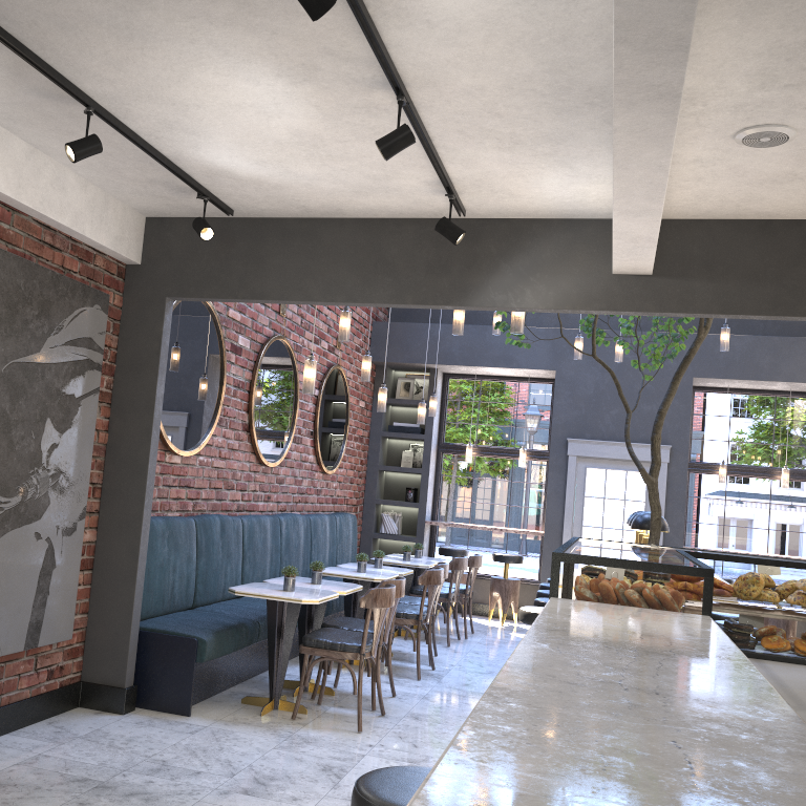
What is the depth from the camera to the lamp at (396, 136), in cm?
357.7
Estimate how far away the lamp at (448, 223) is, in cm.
471.3
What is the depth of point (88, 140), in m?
3.929
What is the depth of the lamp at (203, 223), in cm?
511.0
